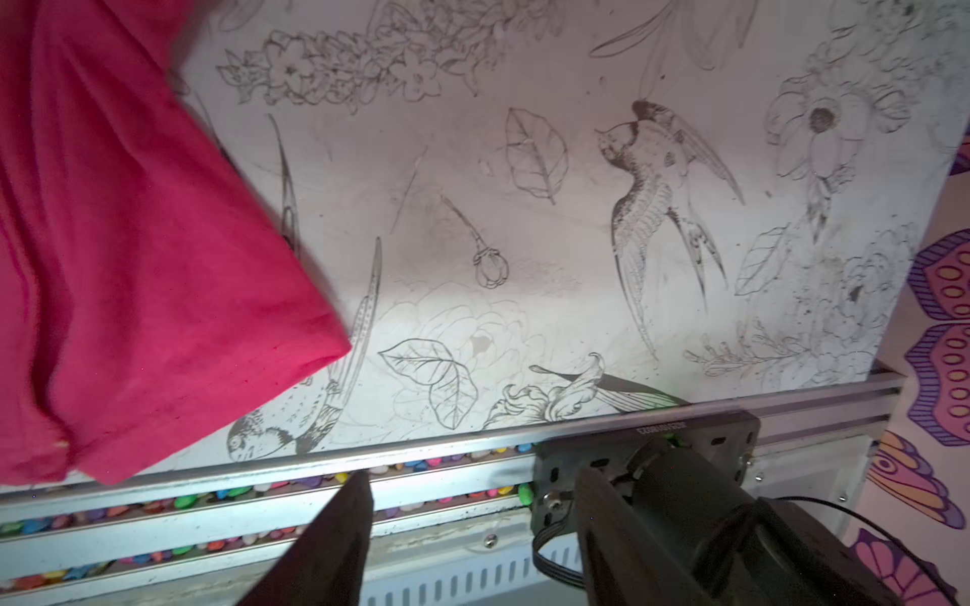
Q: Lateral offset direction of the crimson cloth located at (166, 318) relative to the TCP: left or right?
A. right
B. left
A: B
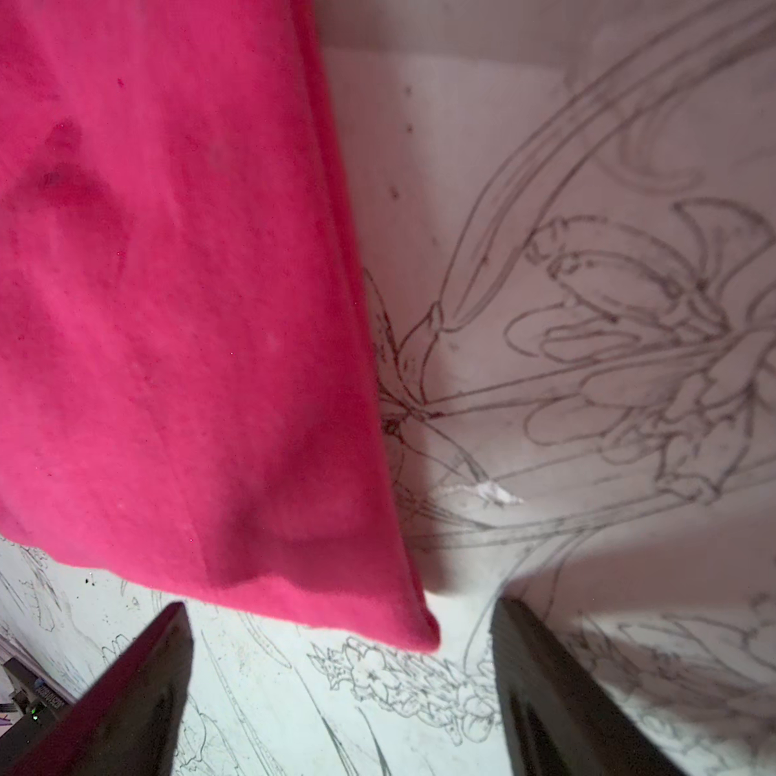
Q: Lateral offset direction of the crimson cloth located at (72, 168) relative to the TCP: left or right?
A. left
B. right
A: A
